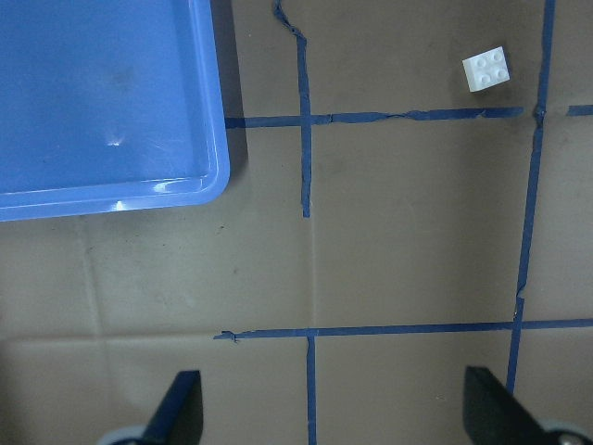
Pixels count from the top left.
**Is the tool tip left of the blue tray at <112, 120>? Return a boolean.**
False

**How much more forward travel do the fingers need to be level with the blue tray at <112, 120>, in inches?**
11.5 inches.

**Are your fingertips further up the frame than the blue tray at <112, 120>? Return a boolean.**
False.

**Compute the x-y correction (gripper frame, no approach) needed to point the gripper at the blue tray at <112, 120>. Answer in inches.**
7.9 inches left; 5.1 inches up.

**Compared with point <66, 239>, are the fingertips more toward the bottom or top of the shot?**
Bottom.

